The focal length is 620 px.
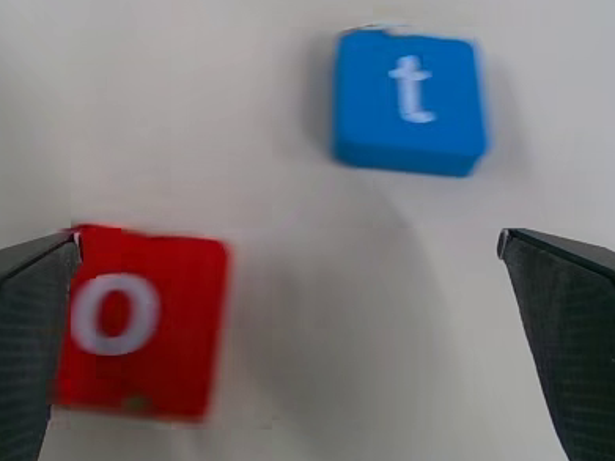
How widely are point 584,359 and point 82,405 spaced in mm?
77

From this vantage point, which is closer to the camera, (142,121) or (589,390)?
(589,390)

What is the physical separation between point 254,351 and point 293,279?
0.052 ft

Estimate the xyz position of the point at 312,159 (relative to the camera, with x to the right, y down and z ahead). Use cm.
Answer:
(0.1, -1.5, 13.4)

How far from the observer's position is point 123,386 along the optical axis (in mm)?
105

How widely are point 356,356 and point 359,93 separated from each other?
0.179 feet

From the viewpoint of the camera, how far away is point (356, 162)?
5.22 inches

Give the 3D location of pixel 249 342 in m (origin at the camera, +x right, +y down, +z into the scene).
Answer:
(-0.011, 0.020, 0.115)

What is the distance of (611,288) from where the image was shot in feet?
0.25

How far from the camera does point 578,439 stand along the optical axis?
3.31 inches

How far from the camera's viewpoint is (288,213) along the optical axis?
0.418ft

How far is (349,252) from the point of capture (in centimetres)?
12.5

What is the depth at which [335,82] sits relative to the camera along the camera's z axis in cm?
13.4

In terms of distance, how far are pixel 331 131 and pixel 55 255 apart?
0.07 m

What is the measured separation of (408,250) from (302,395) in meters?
0.04

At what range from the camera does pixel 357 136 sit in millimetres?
128

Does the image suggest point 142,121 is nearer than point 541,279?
No

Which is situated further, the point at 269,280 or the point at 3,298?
the point at 269,280

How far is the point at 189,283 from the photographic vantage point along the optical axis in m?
0.11

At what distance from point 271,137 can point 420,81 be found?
34mm

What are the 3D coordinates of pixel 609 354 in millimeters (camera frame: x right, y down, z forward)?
(35, 15, 76)
